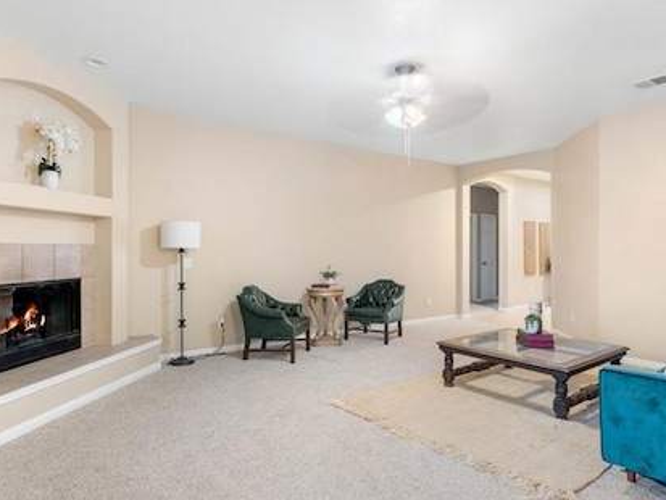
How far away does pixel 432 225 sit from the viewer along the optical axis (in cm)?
762

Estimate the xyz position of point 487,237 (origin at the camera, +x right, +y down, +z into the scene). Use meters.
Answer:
(3.64, -0.28, 10.20)

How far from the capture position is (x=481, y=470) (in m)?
2.50

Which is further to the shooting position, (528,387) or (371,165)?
(371,165)

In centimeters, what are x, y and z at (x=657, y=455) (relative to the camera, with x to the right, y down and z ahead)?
(163, 103, 218)

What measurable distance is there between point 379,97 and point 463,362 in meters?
2.95

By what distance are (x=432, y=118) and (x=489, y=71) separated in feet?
4.28

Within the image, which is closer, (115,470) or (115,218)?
(115,470)

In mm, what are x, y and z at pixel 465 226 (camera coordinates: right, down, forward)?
(2444, -430, 8007)

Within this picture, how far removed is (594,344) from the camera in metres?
3.88

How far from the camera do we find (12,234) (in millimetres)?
3479

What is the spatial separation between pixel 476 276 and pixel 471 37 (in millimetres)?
7777

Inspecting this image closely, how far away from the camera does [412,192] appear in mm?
7320

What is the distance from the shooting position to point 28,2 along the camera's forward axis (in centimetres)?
271

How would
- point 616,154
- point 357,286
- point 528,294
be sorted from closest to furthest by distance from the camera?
point 616,154, point 357,286, point 528,294

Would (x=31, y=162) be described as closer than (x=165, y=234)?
Yes

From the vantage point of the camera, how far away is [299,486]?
2.33 m

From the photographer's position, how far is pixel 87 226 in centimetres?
424

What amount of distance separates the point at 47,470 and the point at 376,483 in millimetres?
1893

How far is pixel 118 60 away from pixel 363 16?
82.1 inches

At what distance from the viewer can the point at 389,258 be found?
22.9ft

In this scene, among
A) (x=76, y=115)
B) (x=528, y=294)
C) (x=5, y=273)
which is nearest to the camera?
(x=5, y=273)

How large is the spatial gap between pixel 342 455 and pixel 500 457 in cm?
96
